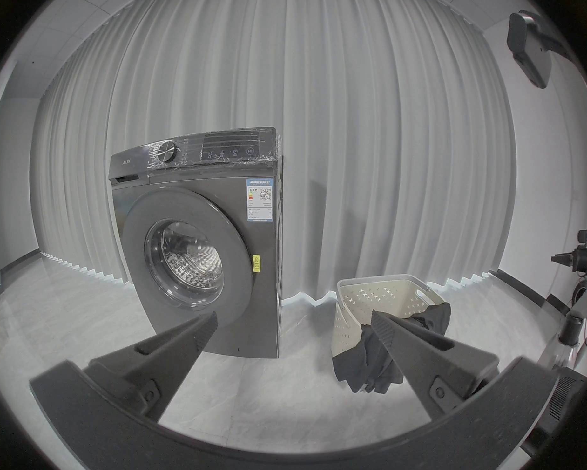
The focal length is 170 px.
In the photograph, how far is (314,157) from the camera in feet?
2.630

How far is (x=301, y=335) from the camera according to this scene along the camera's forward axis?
0.762 metres

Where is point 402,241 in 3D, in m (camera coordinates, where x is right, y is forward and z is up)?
(0.687, 0.927, -0.042)

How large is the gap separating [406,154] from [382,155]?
13.4cm

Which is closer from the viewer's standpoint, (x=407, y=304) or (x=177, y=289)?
(x=177, y=289)

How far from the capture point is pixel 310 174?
0.847m

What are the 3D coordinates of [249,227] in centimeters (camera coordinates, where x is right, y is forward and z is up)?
(-11.8, 43.2, 1.9)

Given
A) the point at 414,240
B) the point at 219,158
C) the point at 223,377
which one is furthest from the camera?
the point at 414,240

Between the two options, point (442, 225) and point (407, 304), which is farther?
point (442, 225)

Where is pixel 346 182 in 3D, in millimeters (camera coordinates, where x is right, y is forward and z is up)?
(293, 861, 289)

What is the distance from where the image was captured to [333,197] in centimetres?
83.5

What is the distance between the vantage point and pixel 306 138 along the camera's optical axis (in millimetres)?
780

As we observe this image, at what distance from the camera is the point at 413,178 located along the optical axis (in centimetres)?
82.7

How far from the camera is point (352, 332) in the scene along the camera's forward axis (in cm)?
44.1

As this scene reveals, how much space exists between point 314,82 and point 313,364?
136.1cm

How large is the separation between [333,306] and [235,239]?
0.827 meters

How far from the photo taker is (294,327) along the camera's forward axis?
0.808 metres

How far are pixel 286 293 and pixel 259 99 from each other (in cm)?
111.4

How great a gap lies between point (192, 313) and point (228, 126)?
92.3 cm

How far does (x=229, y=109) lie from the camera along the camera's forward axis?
745 millimetres

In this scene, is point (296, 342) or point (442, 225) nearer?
point (296, 342)

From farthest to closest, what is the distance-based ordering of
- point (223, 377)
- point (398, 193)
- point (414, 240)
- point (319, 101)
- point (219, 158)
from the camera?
point (414, 240) → point (398, 193) → point (319, 101) → point (223, 377) → point (219, 158)

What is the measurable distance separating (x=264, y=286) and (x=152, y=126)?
3.579ft
